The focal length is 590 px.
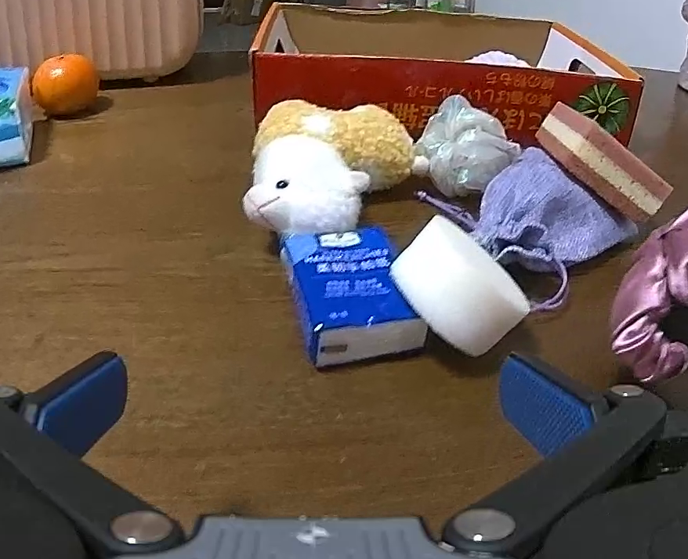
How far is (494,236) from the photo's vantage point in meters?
0.291

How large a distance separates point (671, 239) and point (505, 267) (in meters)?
0.119

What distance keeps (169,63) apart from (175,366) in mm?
400

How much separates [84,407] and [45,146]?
395 mm

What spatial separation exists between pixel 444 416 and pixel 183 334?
0.410 feet

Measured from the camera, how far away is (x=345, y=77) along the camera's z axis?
42.3 centimetres

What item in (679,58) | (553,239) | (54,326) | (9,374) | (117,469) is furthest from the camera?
(679,58)

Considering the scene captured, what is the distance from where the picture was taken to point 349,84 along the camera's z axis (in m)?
0.426

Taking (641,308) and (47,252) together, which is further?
(47,252)

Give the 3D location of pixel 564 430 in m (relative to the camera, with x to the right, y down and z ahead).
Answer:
(0.044, 0.031, 0.109)

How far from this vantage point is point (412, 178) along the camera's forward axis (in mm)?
408

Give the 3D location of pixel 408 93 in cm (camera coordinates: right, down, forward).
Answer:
(5.0, -14.1, 43.2)

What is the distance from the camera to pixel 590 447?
8.1cm

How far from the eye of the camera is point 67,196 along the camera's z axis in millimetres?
366

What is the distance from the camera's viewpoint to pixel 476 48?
2.055 feet

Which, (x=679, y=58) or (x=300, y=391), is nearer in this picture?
(x=300, y=391)

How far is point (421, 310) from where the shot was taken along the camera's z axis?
0.238m

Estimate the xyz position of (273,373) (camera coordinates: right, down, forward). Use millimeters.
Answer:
(-31, 41, 254)

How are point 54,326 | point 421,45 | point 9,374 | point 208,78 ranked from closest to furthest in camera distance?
1. point 9,374
2. point 54,326
3. point 208,78
4. point 421,45

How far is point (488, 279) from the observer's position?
232 millimetres

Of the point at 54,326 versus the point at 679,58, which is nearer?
the point at 54,326

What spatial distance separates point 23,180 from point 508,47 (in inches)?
20.89

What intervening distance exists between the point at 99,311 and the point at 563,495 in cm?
25.6
